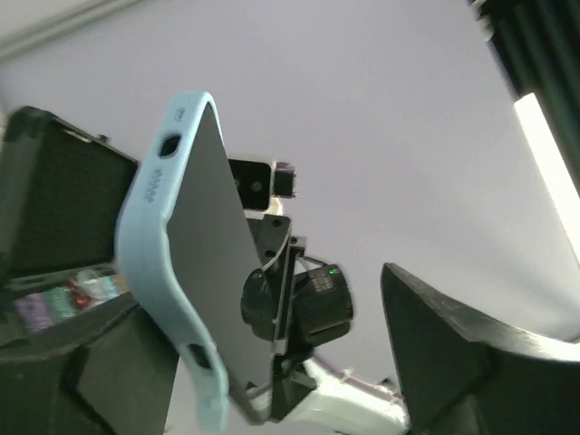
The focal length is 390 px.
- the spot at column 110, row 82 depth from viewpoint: 78 cm
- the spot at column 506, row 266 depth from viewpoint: 82 cm
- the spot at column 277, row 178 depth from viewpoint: 31 cm
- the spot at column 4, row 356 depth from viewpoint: 6 cm
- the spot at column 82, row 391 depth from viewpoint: 7 cm
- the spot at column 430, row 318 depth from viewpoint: 10 cm
